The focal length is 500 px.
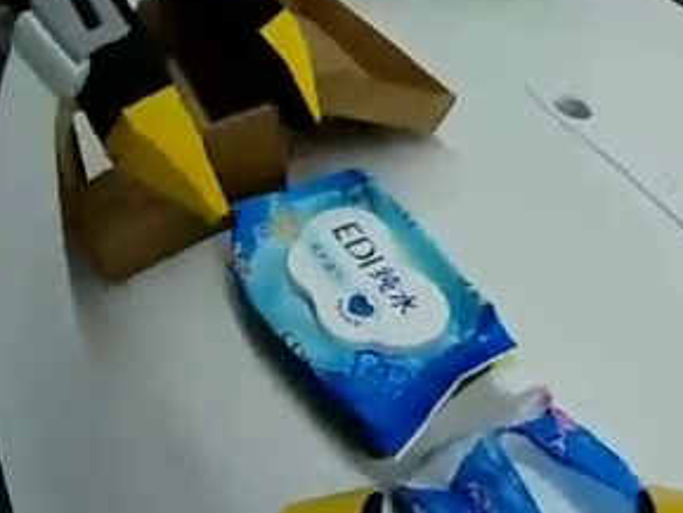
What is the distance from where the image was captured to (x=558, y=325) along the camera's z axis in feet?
1.017

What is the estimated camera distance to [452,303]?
0.929ft

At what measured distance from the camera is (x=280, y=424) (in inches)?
11.06

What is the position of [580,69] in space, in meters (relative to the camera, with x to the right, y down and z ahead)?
(0.276, -0.235, 0.527)

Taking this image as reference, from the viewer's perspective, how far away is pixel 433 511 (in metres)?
0.214

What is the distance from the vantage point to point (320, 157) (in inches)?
16.56

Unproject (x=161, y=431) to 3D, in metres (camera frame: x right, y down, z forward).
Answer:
(-0.117, 0.101, 0.281)

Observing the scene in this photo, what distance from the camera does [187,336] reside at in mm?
320

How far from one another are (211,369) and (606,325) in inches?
10.52

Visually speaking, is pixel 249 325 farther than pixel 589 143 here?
No

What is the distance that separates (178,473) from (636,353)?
0.308 m

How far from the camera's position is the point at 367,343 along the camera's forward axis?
26.4cm

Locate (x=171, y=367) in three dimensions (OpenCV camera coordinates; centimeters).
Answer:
(-11.4, 6.8, 30.7)

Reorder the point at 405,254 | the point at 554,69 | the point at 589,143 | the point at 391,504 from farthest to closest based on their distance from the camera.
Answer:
the point at 554,69
the point at 589,143
the point at 405,254
the point at 391,504

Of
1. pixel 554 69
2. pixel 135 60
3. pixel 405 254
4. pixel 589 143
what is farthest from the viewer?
pixel 554 69

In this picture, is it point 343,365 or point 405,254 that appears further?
point 405,254

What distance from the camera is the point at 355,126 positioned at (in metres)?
0.447

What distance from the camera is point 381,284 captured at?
0.950 ft

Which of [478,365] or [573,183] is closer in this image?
[478,365]

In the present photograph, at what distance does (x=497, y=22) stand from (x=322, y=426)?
56.8 centimetres

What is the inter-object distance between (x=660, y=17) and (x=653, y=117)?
401 millimetres

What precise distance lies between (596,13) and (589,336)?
61.7 cm

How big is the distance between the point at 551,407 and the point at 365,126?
0.996 ft
